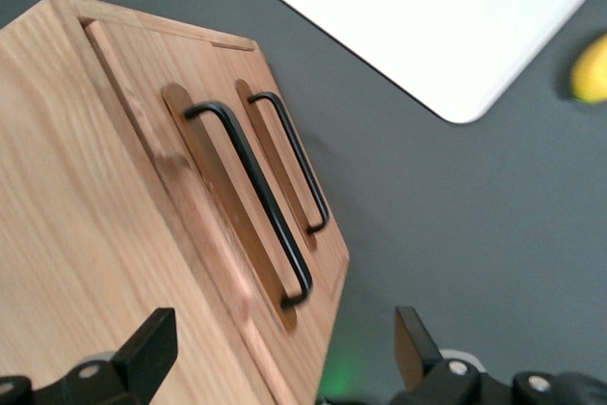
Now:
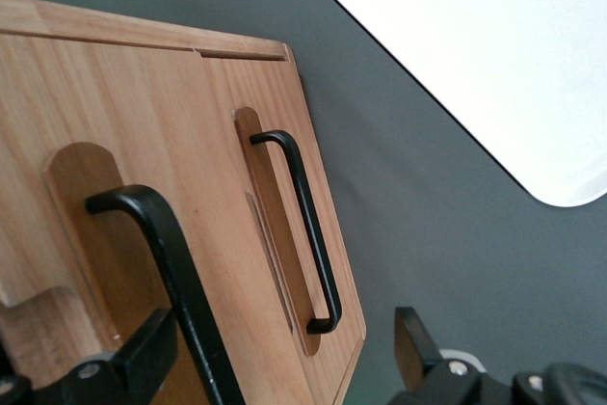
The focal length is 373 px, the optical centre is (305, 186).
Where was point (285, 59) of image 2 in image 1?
[256, 50]
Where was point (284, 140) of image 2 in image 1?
[272, 97]
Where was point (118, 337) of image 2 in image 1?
[212, 186]
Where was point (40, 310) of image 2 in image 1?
[176, 164]
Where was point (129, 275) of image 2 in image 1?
[209, 157]
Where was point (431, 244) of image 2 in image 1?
[384, 171]
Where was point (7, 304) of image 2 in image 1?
[164, 156]
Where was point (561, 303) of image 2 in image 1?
[478, 194]
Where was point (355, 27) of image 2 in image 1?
[303, 21]
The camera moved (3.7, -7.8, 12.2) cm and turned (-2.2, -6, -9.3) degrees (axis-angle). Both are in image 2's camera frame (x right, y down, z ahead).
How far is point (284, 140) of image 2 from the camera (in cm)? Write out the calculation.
Same point in image 1: (272, 97)
Lens distortion: small
Without the rotation = (272, 97) rotated by (2.2, 6, 9.3) degrees = (327, 81)
Shift in y = 81 - 140 = -59 px
Pixels from centre = 81 - 186 = -105 px
Depth = (focal length × move down - pixels from centre × move ahead) / shift = (373 × (-7.8) - (-105) × 12.2) / (-59) = (-2909.4 - (-1281)) / (-59) = -1628.4 / (-59) = 27.6 cm
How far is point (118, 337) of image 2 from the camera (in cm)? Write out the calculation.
Same point in image 1: (212, 186)
Lens distortion: small
Without the rotation = (212, 186) rotated by (2.2, 6, 9.3) degrees = (255, 160)
Shift in y = 160 - 337 = -177 px
Pixels from centre = 160 - 186 = -26 px
Depth = (focal length × move down - pixels from centre × move ahead) / shift = (373 × (-7.8) - (-26) × 12.2) / (-177) = (-2909.4 - (-317.2)) / (-177) = -2592.2 / (-177) = 14.6 cm
